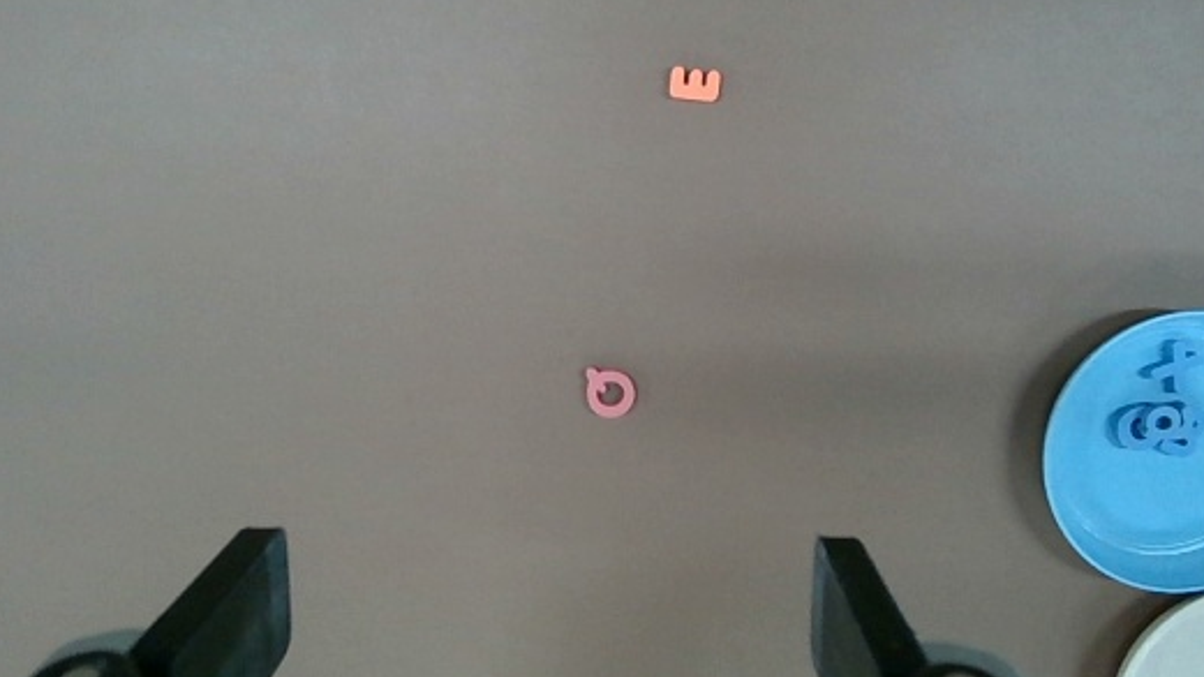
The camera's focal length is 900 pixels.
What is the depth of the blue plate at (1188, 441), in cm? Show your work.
Actual span ≈ 19.9 cm
Edges: (1188, 310), (1188, 592)
Span in the image = 592 - 310 = 282 px
Depth = focal length · actual span / span in the image = 900 · 19.9 / 282 = 63.5 cm
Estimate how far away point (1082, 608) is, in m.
0.64
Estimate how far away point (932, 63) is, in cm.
59.2
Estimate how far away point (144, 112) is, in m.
0.59
